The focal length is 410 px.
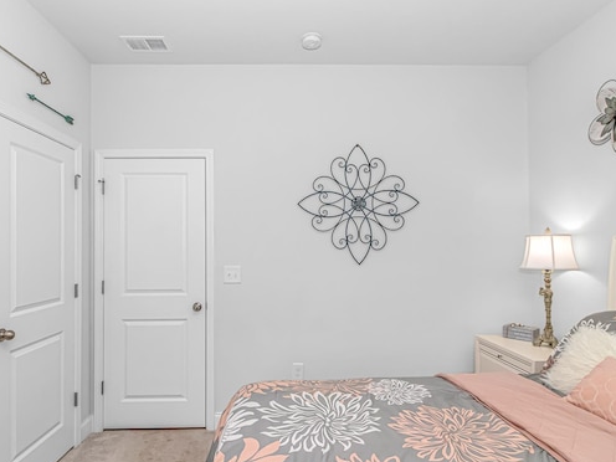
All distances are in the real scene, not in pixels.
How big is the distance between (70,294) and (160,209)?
2.76 feet

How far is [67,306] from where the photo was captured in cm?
263

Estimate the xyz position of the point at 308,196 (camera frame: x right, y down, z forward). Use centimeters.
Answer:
(0, -26, 316)

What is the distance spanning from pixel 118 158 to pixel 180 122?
0.54 meters

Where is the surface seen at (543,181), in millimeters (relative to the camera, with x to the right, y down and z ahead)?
(1723, -362, 3151)

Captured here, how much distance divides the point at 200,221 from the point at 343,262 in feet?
3.70

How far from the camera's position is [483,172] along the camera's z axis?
3288 mm

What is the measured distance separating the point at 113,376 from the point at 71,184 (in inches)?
56.4

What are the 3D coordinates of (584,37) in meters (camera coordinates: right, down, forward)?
(1.74, -1.22, 2.71)

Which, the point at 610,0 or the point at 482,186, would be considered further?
the point at 482,186

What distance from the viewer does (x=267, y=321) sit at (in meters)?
3.12

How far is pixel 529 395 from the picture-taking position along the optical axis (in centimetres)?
180

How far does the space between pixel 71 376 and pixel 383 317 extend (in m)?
2.24

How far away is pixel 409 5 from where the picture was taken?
242 centimetres

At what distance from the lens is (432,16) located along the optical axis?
8.36 ft

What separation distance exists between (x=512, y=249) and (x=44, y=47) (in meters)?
3.53

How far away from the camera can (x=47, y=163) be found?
7.92 ft

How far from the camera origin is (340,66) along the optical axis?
3.18 m

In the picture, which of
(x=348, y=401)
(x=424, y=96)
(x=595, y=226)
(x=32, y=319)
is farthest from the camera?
(x=424, y=96)

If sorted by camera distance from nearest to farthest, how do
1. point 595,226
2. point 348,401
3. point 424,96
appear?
point 348,401 < point 595,226 < point 424,96

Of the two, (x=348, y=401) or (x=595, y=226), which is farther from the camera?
(x=595, y=226)

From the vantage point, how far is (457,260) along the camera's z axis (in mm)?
3263
